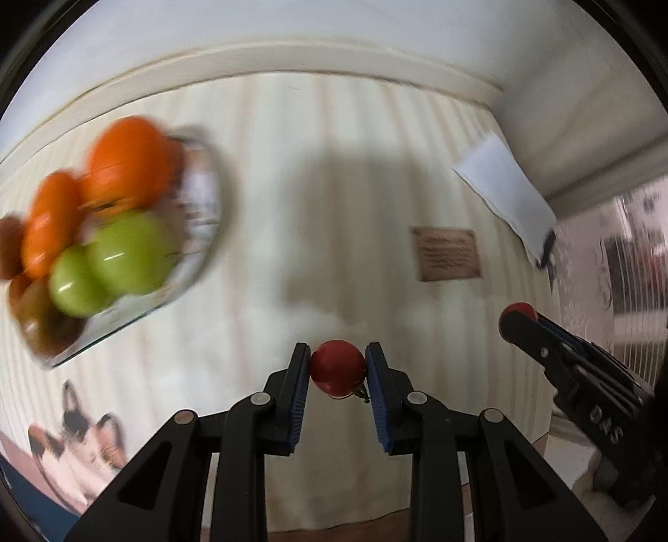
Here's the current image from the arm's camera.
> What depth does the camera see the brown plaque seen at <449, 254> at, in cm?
21.9 cm
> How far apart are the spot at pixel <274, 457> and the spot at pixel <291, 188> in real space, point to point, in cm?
22.1 cm
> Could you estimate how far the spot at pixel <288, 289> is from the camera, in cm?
18.8 cm
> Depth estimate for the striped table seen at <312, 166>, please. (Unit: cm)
20.5 cm
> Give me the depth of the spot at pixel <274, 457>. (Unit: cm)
16.7 cm
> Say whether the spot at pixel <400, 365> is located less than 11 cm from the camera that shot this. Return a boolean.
false
